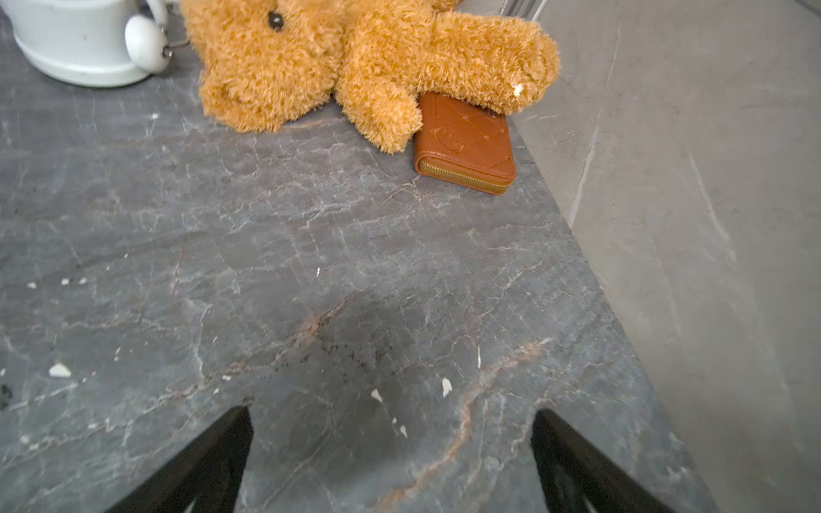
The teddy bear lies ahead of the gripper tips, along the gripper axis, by 9.1 inches.
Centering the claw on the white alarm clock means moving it 8.7 inches to the left and 4.7 inches up.
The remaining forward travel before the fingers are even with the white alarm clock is 6.8 inches.
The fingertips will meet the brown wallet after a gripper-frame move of 2.6 inches to the right, 2.2 inches up and 9.3 inches forward.
